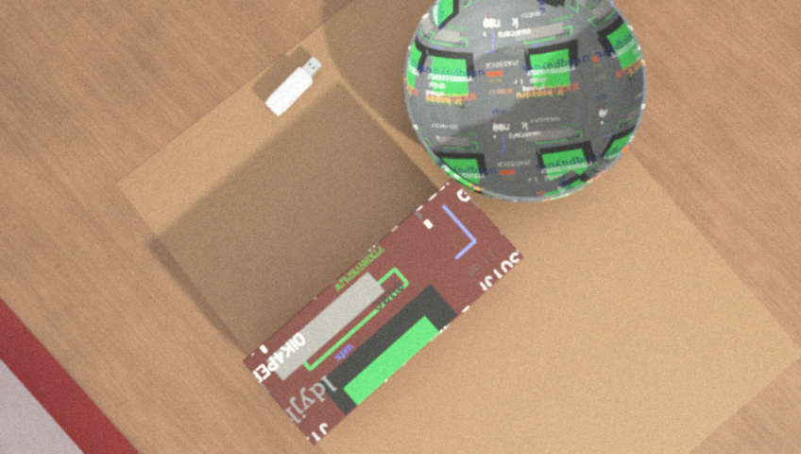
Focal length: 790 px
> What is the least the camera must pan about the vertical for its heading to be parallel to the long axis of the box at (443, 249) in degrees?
48 degrees.
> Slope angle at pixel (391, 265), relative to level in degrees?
0 degrees.
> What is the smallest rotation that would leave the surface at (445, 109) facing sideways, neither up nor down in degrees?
60 degrees.
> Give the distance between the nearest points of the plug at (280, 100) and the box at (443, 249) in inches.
4.5 in.
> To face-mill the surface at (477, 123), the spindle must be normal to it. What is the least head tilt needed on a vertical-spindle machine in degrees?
0 degrees.
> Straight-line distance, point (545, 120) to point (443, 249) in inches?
5.3 in.
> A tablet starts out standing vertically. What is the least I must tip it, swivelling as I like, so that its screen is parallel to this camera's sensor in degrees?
83 degrees.
